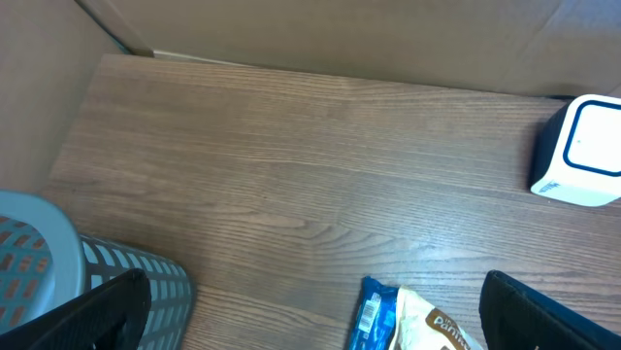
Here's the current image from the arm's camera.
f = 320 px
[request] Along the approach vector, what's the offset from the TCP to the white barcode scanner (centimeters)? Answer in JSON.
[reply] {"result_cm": 28.8}
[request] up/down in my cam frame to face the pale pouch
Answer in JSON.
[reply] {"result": "down"}
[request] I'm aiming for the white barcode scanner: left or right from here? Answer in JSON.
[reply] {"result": "right"}
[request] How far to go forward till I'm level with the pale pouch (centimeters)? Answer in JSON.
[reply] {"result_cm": 19.2}
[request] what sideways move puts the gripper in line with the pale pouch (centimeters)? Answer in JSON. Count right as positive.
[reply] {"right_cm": 14.4}
